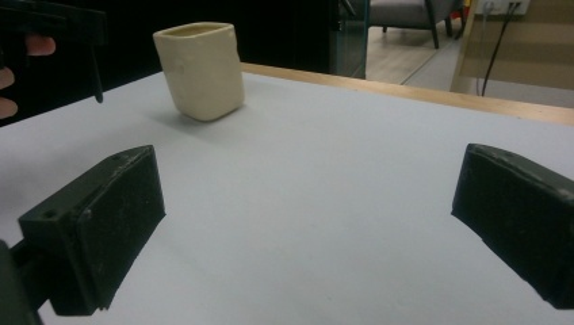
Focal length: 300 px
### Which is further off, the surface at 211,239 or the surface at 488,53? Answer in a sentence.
The surface at 488,53 is deeper.

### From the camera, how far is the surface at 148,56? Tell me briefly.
Maybe 1.128 meters.

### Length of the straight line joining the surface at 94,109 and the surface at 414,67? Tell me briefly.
roughly 2.710 meters

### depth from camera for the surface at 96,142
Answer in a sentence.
The depth is 0.370 meters.

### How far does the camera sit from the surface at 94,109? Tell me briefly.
Approximately 0.469 meters.

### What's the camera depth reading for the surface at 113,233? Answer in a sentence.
The camera is 0.067 meters from the surface at 113,233.

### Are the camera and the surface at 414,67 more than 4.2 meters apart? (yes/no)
No.

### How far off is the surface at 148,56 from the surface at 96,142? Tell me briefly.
Looks like 0.898 meters.

